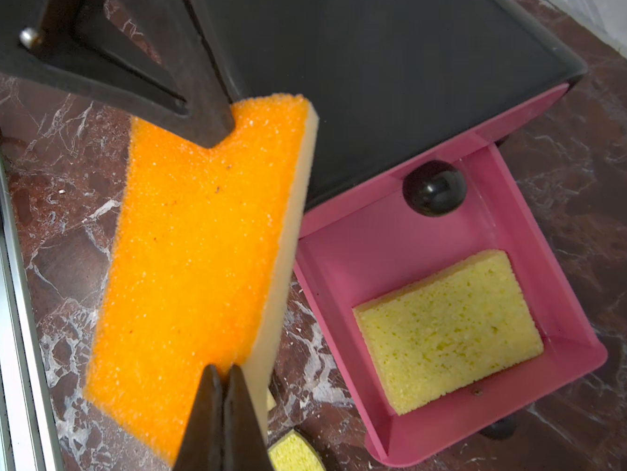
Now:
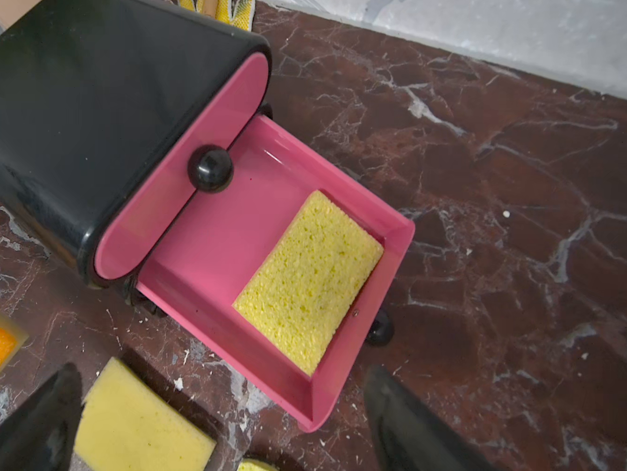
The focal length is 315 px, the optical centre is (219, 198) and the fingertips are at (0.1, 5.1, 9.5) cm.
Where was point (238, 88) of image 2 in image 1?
[515, 116]
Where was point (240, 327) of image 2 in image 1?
[350, 331]
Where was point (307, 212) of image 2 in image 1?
[479, 268]
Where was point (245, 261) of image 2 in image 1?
[385, 278]
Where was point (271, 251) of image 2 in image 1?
[417, 283]
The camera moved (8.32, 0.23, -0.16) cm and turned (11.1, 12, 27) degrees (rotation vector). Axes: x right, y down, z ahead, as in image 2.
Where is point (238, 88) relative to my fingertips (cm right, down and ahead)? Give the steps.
Same point in image 1: (515, 116)
Lens distortion: small
With the camera's turn undone = (515, 116) rotated by (-11.1, -12, -27) degrees = (358, 96)
Shift in x = 358 − 238 = 120 px
Pixels from centre = 358 − 219 = 139 px
Depth = (focal length × move right − pixels from centre × move ahead) ÷ shift = (315 × 8.32 − 139 × (-0.16)) ÷ 120 = (2620.8 − (-22.24)) ÷ 120 = 2643.04 ÷ 120 = 22.0 cm
Right of the camera ≈ 1.3 cm
Down from the camera ≈ -7.1 cm
Offset = (right, down, depth) − fingertips = (1.3, -7.1, 22.0) − (0.1, 5.1, 9.5) = (1.2, -12.2, 12.5) cm
Between the fingers? no
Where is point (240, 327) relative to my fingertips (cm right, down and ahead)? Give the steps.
Same point in image 1: (350, 331)
Lens distortion: small
With the camera's turn undone = (350, 331) rotated by (-11.1, -12, -27) degrees = (346, 331)
Shift in x = 346 − 240 = 106 px
Pixels from centre = 346 − 219 = 127 px
Depth = (focal length × move right − pixels from centre × move ahead) ÷ shift = (315 × 8.32 − 127 × (-0.16)) ÷ 106 = (2620.8 − (-20.32)) ÷ 106 = 2641.12 ÷ 106 = 24.9 cm
Right of the camera ≈ 1.7 cm
Down from the camera ≈ 9.5 cm
Offset = (right, down, depth) − fingertips = (1.7, 9.5, 24.9) − (0.1, 5.1, 9.5) = (1.6, 4.4, 15.4) cm
Between the fingers? no
